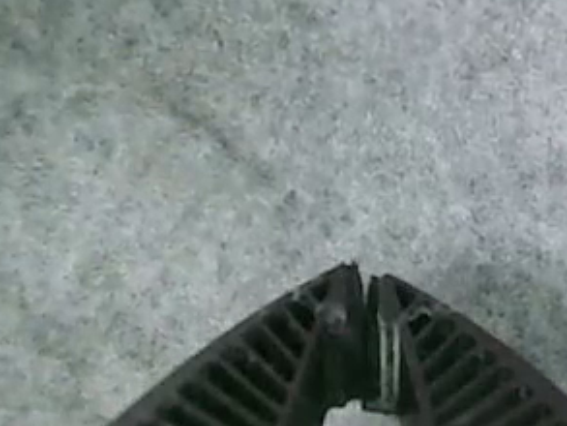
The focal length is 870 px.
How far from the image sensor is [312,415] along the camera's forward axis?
11.3cm

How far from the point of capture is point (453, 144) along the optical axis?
16.5 centimetres

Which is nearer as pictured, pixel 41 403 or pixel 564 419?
pixel 564 419

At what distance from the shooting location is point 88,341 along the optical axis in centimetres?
15.6

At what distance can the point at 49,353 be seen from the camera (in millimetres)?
156

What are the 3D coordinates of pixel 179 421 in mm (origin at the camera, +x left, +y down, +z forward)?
(11, 23, 102)

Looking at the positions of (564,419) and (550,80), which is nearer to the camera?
(564,419)

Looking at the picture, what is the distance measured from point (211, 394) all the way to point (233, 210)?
2.41 inches

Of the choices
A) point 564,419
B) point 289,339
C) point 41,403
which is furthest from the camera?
point 41,403

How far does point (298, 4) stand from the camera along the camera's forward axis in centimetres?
17.1

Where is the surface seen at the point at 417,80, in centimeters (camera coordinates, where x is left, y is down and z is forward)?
(-2.6, -2.6, 16.8)

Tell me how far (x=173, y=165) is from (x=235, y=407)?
70 mm

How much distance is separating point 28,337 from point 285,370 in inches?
2.37

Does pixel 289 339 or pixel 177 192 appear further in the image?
pixel 177 192

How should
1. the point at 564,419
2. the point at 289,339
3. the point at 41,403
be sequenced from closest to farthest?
the point at 564,419
the point at 289,339
the point at 41,403

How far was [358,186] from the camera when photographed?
16.3 centimetres

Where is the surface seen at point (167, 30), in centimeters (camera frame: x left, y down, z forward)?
(2.2, -3.5, 16.9)

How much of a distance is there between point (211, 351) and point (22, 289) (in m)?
0.058

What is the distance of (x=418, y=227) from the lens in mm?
161

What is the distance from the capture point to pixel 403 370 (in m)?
0.112

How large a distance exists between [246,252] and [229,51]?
0.039 m

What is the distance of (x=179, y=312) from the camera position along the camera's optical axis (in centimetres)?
15.7

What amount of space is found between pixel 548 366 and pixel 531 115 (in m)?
0.049
